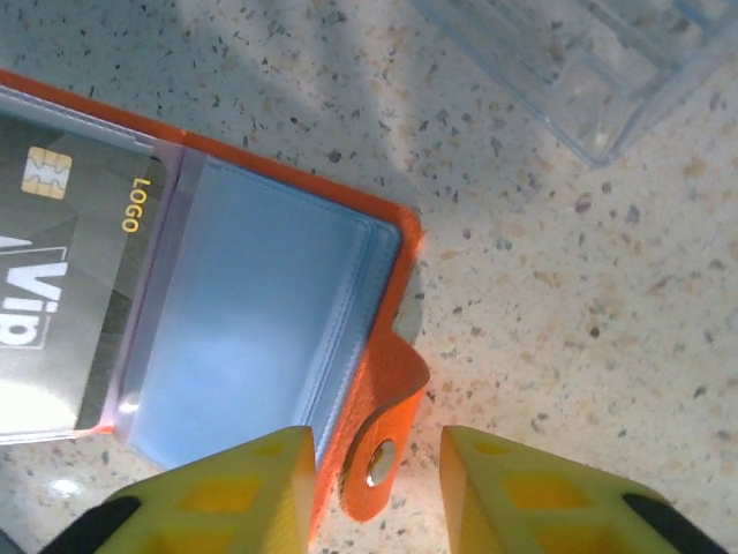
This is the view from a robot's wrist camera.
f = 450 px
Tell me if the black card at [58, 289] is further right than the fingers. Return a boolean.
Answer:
false
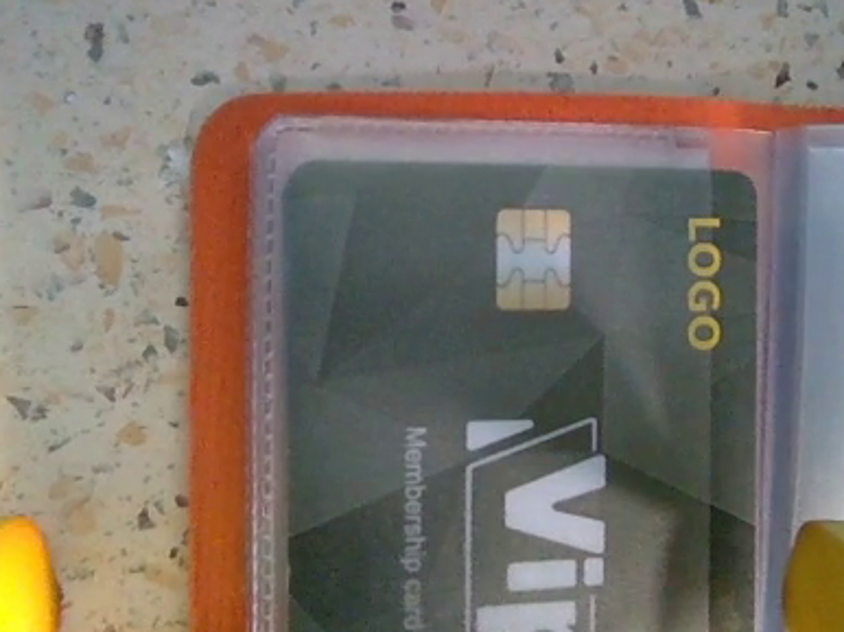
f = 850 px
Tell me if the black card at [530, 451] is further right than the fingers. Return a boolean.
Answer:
true
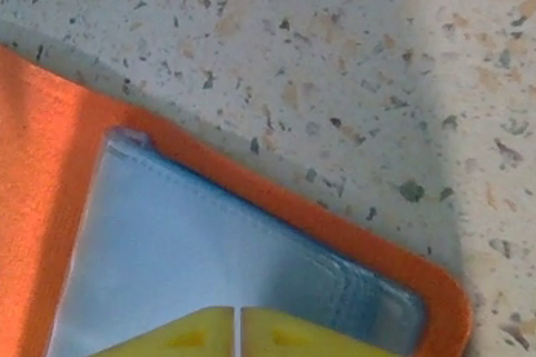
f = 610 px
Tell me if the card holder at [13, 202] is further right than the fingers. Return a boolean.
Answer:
false
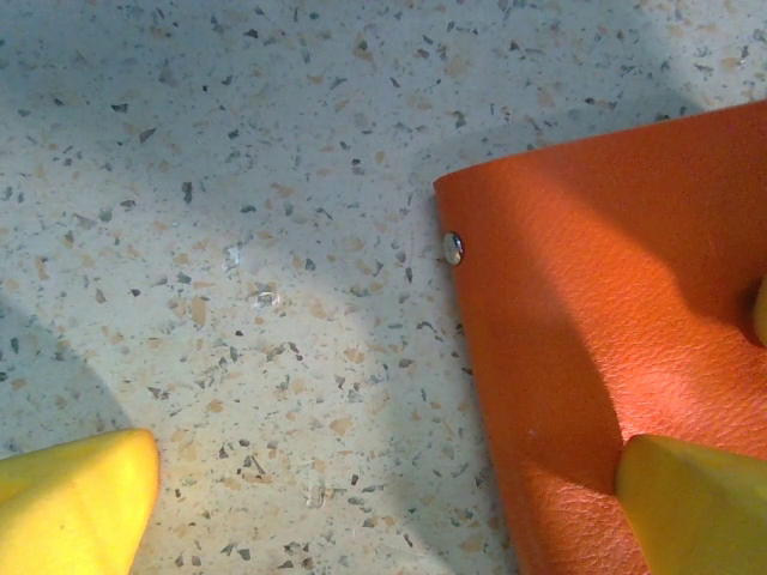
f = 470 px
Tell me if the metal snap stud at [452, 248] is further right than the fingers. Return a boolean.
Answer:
true
